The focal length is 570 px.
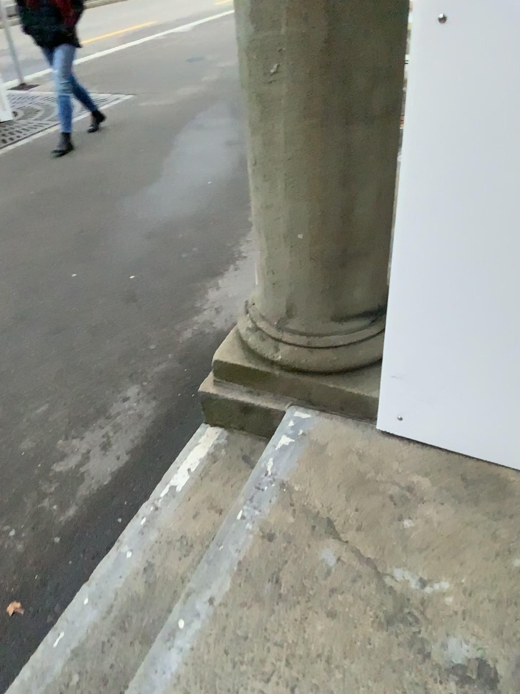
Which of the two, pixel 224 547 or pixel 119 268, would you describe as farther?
pixel 119 268

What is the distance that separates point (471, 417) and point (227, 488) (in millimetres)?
753

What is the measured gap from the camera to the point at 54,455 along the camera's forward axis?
2035 mm

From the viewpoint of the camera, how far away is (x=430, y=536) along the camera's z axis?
1403 mm

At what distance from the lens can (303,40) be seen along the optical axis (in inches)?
49.5

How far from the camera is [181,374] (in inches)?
93.0

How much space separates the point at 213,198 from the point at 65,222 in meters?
1.01

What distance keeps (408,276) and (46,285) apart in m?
2.32

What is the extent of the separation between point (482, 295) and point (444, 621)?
0.72 meters

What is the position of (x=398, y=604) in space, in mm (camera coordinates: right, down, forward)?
(310, 589, 1274)

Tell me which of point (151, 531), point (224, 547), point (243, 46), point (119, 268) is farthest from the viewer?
point (119, 268)

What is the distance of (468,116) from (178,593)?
130cm

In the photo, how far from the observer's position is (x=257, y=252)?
168 centimetres

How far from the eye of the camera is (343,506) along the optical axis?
150 cm

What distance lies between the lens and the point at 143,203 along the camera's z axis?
3945 millimetres

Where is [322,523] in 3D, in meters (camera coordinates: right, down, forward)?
(0.16, 0.47, 1.46)

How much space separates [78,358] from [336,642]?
5.61 feet

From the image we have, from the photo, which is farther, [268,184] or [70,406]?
[70,406]

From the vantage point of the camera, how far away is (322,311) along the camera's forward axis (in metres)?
1.69

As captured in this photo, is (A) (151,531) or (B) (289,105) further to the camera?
(A) (151,531)

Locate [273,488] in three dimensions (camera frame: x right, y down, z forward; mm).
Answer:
(40, 405, 1563)

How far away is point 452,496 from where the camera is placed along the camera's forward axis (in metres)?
1.49

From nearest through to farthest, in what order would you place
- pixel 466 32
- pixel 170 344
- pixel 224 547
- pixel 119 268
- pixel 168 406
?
pixel 466 32, pixel 224 547, pixel 168 406, pixel 170 344, pixel 119 268
